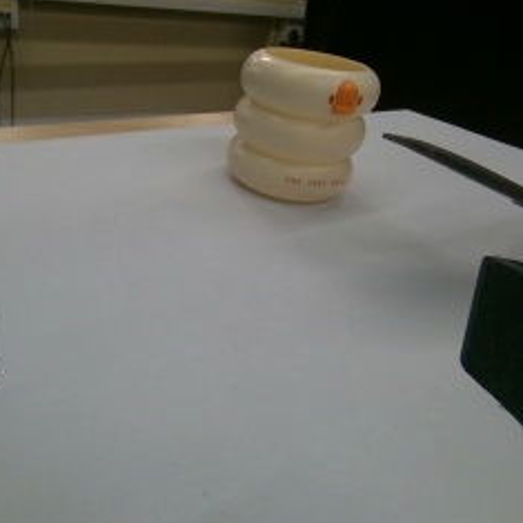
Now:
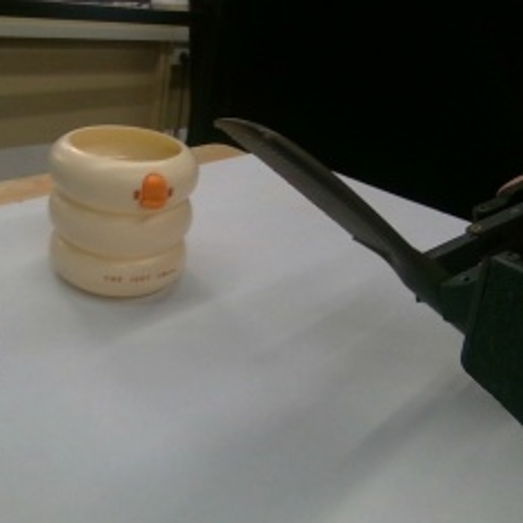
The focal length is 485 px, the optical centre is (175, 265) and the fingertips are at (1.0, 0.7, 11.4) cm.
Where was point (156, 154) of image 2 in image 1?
[345, 68]
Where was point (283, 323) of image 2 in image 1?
[445, 239]
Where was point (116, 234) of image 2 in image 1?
[302, 138]
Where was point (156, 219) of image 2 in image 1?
[338, 128]
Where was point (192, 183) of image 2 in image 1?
[374, 100]
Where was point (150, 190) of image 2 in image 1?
[343, 96]
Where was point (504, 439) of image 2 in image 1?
out of view
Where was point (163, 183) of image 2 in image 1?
[355, 91]
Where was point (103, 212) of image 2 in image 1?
[292, 116]
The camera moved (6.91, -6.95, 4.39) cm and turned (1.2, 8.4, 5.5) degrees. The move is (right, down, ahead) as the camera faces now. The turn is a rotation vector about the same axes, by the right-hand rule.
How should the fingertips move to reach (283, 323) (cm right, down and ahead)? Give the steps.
Same point in image 1: (445, 239)
Lens distortion: small
Corrected for the turn = (445, 239) rotated by (-1.2, -8.4, -5.5) degrees = (355, 230)
Disparity in y = 230 - 323 = -93 px
Pixels from centre = 230 - 265 = -35 px
Depth = (focal length * move down - pixels from centre * move ahead) / disparity = (485 * (-6.95) - (-35) * 4.39) / (-93) = (-3370.75 - (-153.65)) / (-93) = -3217.1 / (-93) = 34.6 cm
Right of the camera = (x - centre x) * depth / focal length = (283 - 175) * 34.6 / 485 = 7.7 cm
Down from the camera = (y - centre y) * depth / focal length = (323 - 265) * 34.6 / 485 = 4.1 cm
Offset = (right, down, depth) - fingertips = (7.7, 4.1, 34.6) - (1.0, 0.7, 11.4) = (6.7, 3.4, 23.2) cm
Between the fingers? no
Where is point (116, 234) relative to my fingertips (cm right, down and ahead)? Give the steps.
Same point in image 1: (302, 138)
Lens distortion: small
Corrected for the turn = (302, 138) rotated by (-1.2, -8.4, -5.5) degrees = (216, 144)
Disparity in x = 216 - 116 = 100 px
Pixels from centre = 216 - 175 = 41 px
Depth = (focal length * move right - pixels from centre * move ahead) / disparity = (485 * 6.91 - 41 * 4.39) / 100 = (3351.35 - 179.99) / 100 = 3171.36 / 100 = 31.7 cm
Right of the camera = (x - centre x) * depth / focal length = (116 - 175) * 31.7 / 485 = -3.9 cm
Down from the camera = (y - centre y) * depth / focal length = (234 - 265) * 31.7 / 485 = -2.0 cm
Offset = (right, down, depth) - fingertips = (-3.9, -2.0, 31.7) - (1.0, 0.7, 11.4) = (-4.9, -2.7, 20.3) cm
Between the fingers? no
